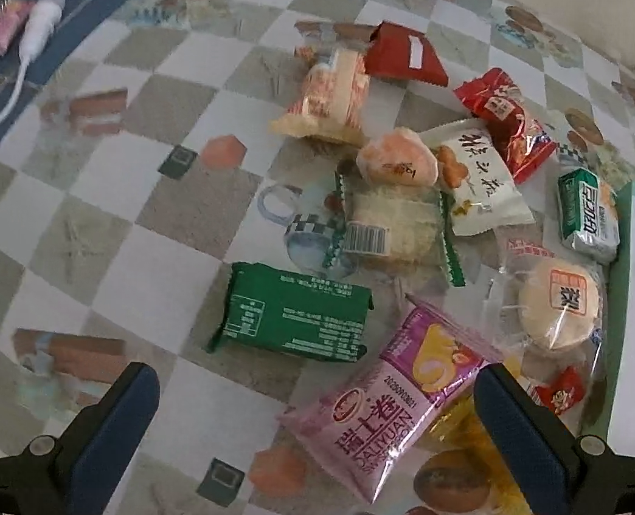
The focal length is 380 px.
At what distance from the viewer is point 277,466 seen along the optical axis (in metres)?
0.18

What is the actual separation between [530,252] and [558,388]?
9.2 centimetres

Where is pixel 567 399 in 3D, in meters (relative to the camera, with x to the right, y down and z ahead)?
(0.161, 0.092, 0.189)

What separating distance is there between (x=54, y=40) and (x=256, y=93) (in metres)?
0.27

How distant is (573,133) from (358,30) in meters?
0.23

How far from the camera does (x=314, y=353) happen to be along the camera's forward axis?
0.18m

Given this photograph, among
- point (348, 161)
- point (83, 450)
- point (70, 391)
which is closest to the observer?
point (83, 450)

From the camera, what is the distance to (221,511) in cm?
16.7

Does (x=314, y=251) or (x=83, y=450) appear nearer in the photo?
(x=83, y=450)

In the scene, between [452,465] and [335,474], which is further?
[452,465]

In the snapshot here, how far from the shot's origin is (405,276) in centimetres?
22.3

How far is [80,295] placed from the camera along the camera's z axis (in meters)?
0.20

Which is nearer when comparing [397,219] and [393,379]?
[393,379]

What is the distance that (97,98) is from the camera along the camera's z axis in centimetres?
25.4

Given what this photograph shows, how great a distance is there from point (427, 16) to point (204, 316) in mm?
356

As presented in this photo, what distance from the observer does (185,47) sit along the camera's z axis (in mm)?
278

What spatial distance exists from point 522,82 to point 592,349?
0.25m

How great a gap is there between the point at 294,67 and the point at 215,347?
0.22m

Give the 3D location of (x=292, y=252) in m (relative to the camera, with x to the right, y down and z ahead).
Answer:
(-0.015, -0.003, 0.223)

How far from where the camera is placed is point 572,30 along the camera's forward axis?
350mm

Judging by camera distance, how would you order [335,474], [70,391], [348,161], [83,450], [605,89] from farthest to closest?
[605,89], [348,161], [70,391], [335,474], [83,450]

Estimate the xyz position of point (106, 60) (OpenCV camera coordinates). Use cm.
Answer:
(-19.5, -18.3, 27.0)

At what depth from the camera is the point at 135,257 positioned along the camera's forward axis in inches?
8.43
